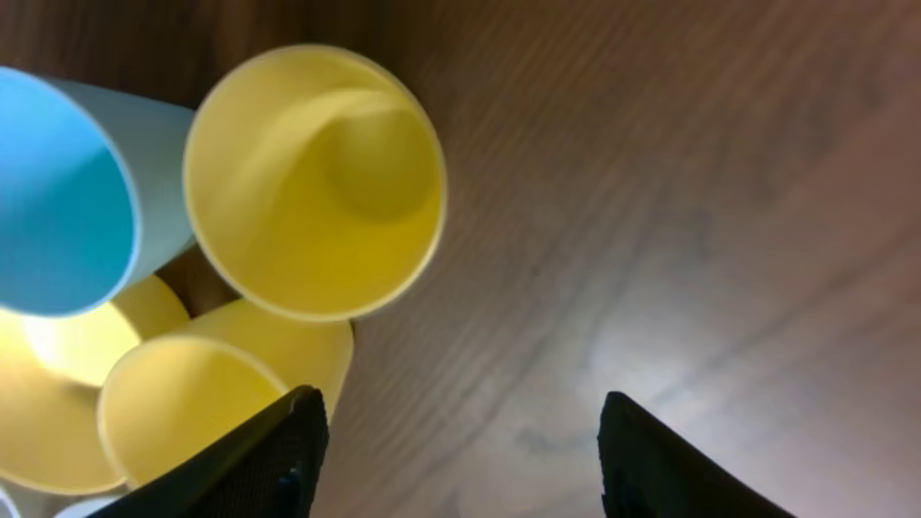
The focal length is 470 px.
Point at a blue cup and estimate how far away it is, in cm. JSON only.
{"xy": [94, 220], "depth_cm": 17.4}
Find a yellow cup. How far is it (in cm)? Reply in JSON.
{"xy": [318, 187], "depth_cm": 19.6}
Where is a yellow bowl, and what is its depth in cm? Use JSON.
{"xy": [59, 351], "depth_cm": 24.9}
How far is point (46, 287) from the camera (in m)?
0.15
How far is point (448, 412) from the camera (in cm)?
23.8
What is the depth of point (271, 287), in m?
0.14
